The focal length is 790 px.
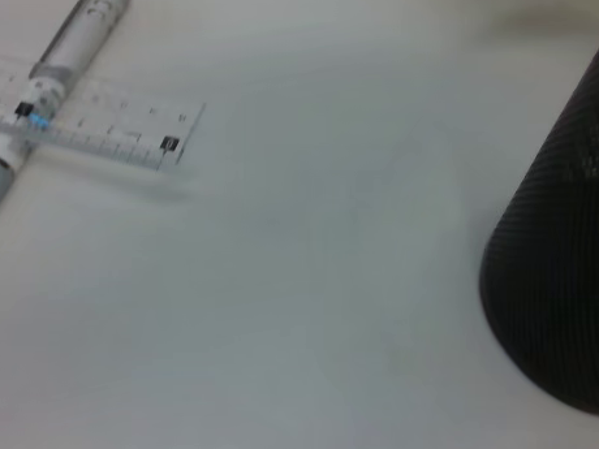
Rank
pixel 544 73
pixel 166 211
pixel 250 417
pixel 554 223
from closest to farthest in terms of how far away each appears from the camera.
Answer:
pixel 554 223
pixel 250 417
pixel 166 211
pixel 544 73

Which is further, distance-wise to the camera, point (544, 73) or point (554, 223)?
point (544, 73)

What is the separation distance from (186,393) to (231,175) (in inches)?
2.94

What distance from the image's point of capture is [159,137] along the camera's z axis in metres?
0.260

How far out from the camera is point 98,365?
0.225 meters

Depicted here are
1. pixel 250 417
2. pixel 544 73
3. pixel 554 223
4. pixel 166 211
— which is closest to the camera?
pixel 554 223

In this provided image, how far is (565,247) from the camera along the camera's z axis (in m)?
0.187

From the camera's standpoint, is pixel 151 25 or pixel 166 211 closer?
pixel 166 211

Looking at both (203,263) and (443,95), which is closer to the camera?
(203,263)

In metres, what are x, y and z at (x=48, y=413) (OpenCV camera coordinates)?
(-0.069, 0.052, 0.217)

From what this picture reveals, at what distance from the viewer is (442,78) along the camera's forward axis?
0.284 m

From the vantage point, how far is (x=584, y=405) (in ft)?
0.728

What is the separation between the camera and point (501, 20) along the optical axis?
29.9 cm

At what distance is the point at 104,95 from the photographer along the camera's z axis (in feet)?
0.883

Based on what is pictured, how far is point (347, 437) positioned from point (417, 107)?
120 millimetres

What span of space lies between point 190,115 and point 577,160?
13.7 centimetres

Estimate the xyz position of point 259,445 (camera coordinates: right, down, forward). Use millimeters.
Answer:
(-11, 61, 216)

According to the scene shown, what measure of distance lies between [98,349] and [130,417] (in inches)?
0.89

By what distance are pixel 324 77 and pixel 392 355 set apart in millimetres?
106

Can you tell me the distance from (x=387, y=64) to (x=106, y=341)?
0.139 meters

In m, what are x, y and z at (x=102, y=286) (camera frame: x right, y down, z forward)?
(-0.059, 0.019, 0.237)

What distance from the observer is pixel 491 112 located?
0.277m

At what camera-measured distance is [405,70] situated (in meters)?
0.285
